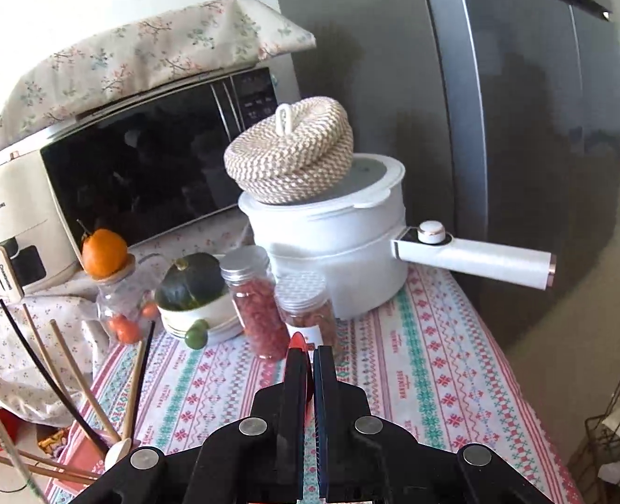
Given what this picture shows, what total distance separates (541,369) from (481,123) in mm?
574

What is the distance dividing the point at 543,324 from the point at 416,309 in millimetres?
543

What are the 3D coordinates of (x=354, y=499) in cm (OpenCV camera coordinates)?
(1.0, 5.7, 6.4)

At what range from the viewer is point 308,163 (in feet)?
1.262

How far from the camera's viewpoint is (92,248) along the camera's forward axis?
1.518 feet

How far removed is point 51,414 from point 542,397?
3.625 feet

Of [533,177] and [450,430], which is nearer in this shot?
[450,430]

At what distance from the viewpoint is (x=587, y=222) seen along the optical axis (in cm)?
77.9

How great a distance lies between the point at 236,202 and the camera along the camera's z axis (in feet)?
2.188

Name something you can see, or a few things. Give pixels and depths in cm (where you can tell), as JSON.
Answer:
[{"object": "white pot", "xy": [330, 247], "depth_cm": 41.9}, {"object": "patterned tablecloth", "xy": [424, 369], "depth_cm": 38.1}, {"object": "red spoon", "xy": [296, 342]}, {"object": "bowl", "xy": [205, 316], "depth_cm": 45.8}, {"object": "long handle", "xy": [480, 261], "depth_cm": 37.7}]

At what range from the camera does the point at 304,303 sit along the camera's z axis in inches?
14.13

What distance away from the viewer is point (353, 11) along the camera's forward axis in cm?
56.3

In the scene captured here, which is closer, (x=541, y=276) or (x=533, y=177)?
(x=541, y=276)

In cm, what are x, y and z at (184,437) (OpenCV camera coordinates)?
(-15.1, 22.2, 35.2)

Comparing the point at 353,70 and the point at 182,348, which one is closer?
the point at 182,348

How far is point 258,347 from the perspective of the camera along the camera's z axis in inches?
17.23

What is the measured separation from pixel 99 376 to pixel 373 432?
55.2cm

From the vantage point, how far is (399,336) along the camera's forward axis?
44.0 cm
